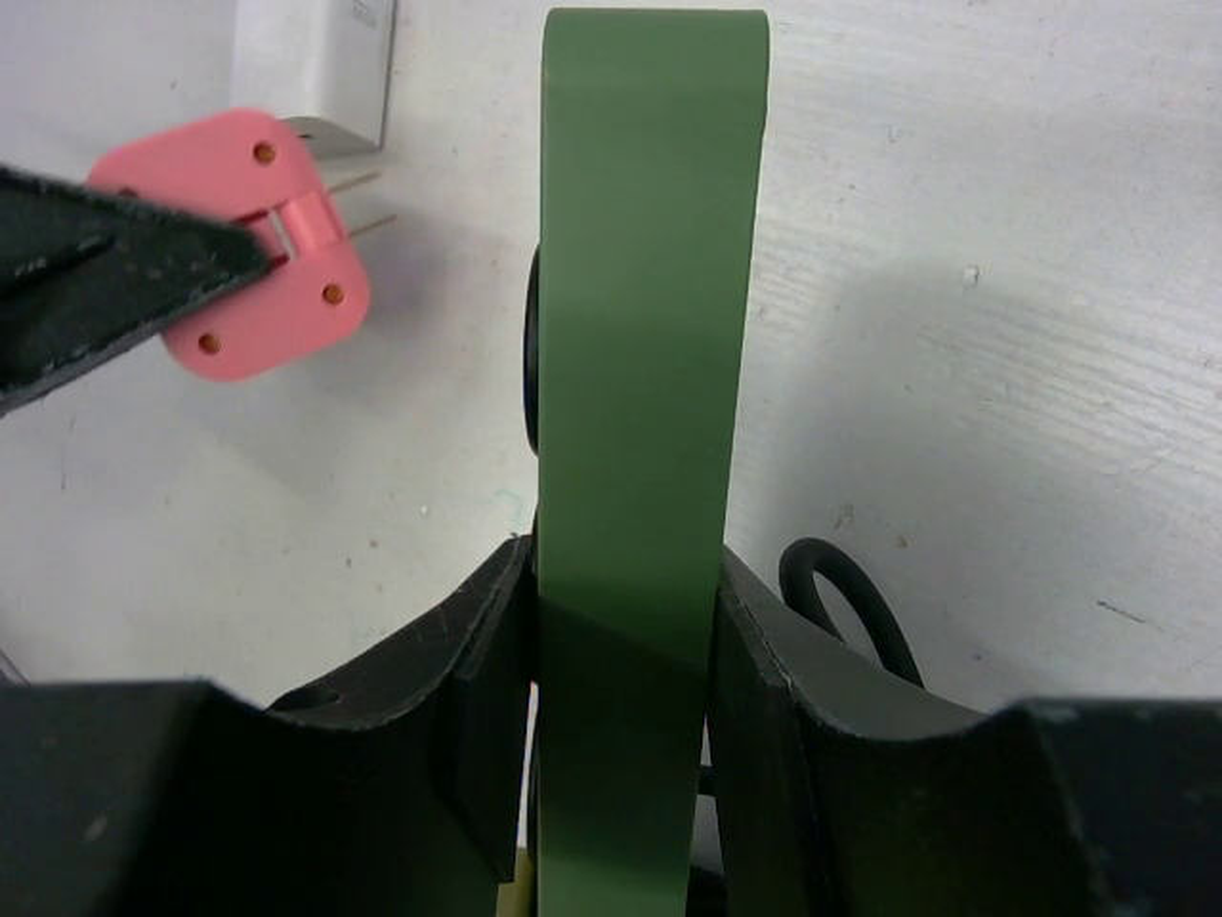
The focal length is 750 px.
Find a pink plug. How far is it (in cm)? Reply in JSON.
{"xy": [235, 167], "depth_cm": 19.6}
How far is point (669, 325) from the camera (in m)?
0.099
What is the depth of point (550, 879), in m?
0.137
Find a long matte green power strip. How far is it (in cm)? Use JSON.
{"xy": [655, 96], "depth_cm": 9.0}
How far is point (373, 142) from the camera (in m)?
0.268
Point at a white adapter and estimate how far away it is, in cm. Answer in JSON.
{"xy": [312, 58], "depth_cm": 24.7}
